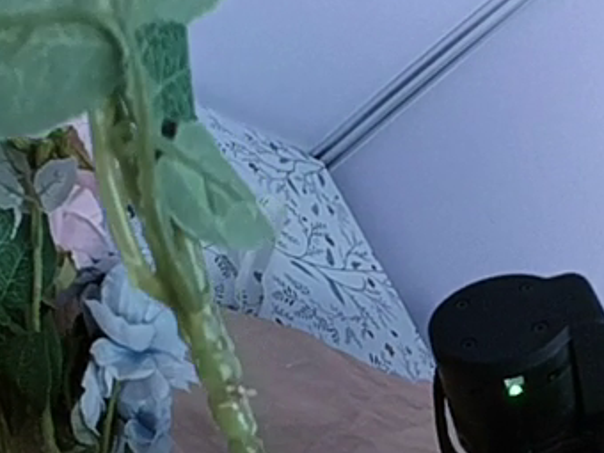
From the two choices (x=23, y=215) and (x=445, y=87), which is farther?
(x=445, y=87)

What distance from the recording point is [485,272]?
763mm

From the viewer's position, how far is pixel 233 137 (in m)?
0.697

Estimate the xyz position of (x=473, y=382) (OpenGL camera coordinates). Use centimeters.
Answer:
(6.1, -5.7, -20.7)

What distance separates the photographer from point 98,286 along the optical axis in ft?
0.859

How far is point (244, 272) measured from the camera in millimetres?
534

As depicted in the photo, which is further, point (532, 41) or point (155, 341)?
point (532, 41)

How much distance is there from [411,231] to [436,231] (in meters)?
0.038

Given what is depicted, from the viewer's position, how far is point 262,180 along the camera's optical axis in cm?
68.6

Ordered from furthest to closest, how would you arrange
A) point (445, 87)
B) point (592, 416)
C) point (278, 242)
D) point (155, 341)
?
point (445, 87)
point (278, 242)
point (155, 341)
point (592, 416)

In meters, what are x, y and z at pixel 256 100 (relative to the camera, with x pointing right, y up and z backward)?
(-0.059, 0.159, -0.755)

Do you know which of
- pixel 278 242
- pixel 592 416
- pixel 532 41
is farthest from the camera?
pixel 532 41

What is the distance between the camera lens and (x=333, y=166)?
92.2 cm

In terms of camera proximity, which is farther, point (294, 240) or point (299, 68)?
point (299, 68)

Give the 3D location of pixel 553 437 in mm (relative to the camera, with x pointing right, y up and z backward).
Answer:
(97, -84, -214)

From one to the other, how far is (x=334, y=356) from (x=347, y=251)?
321 millimetres

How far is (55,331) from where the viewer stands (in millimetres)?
235

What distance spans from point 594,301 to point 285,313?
1.179 ft

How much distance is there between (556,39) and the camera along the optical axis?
75.0cm

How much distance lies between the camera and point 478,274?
768mm

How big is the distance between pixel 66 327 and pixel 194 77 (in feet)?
1.571

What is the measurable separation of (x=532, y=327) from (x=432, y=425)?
0.707ft
